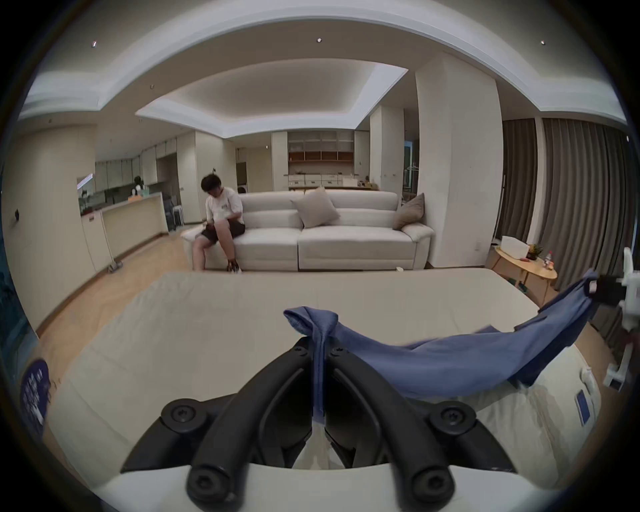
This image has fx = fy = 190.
proximity winner the point at (267, 227) vs the point at (370, 317) = point at (370, 317)
Distance (the point at (394, 213), the point at (351, 126)) (meters) = 3.8
distance from camera to the point at (351, 126) (meters) = 4.4
